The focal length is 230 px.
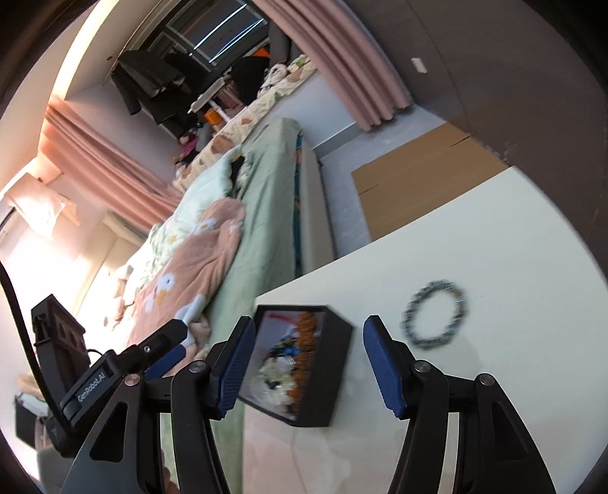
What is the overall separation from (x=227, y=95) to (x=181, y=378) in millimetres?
2452

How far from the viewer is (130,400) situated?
50 mm

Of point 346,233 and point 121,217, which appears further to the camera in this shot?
point 121,217

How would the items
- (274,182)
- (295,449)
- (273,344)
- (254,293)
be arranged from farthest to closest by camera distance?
1. (274,182)
2. (254,293)
3. (273,344)
4. (295,449)

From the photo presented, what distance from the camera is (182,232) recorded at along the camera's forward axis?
2.696 feet

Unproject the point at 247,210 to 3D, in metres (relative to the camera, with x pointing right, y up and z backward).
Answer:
(-0.180, 0.154, -0.671)

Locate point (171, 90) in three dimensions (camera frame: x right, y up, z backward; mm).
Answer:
(-1259, 1589, -1455)

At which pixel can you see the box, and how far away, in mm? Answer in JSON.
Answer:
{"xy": [338, 364], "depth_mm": 211}

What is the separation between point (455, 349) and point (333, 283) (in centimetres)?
17.1

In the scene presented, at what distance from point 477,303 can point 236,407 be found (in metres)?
0.328

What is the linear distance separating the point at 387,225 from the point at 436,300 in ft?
2.412

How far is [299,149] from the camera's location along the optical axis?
1.159 meters

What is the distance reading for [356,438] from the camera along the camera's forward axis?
168mm

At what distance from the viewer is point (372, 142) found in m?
1.307

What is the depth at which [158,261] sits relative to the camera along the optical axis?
964 mm

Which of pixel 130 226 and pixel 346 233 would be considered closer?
pixel 346 233

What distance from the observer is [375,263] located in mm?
272

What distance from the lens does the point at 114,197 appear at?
1548mm
